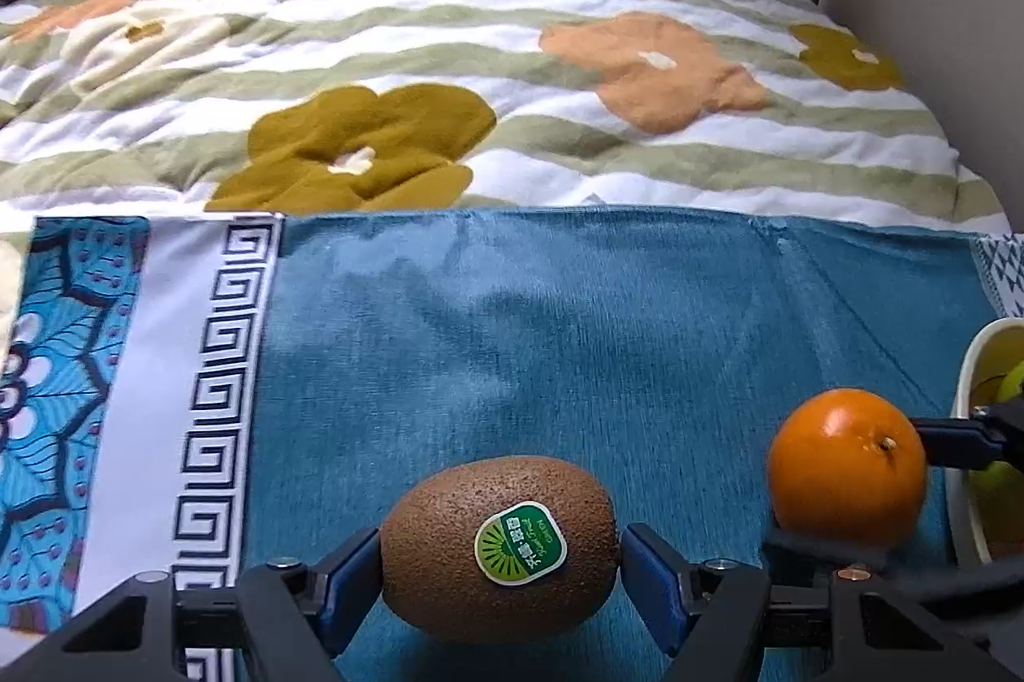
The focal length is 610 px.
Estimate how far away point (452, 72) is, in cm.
61.5
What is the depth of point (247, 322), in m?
0.226
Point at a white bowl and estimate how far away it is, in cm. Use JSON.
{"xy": [1003, 342], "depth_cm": 22.4}
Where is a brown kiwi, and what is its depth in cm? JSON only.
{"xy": [439, 588], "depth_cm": 13.4}
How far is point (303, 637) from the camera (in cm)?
8.1
